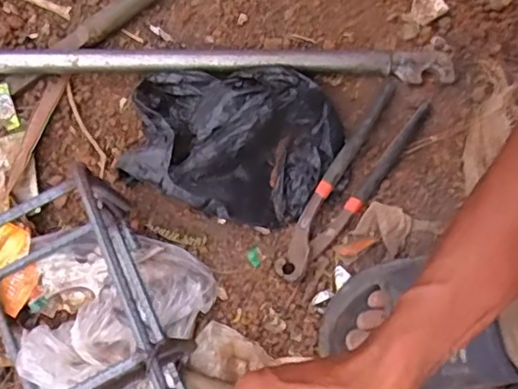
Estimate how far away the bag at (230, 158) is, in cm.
57.5
